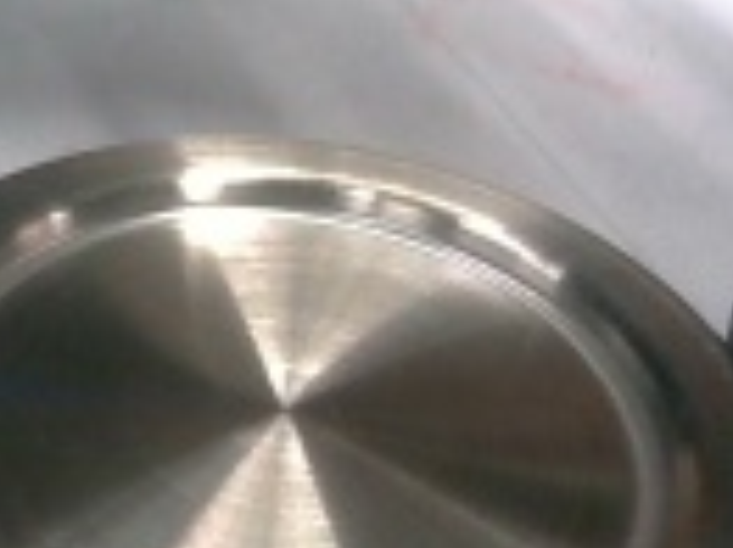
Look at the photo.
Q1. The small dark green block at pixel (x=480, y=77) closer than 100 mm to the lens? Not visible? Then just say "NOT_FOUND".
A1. NOT_FOUND

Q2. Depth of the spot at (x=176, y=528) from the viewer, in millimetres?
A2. roughly 78 mm

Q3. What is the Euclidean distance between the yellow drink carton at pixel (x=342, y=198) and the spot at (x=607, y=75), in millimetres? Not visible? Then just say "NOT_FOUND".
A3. NOT_FOUND

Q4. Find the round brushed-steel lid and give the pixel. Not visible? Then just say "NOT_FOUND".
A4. (x=288, y=539)

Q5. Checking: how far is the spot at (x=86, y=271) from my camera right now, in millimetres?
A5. roughly 96 mm

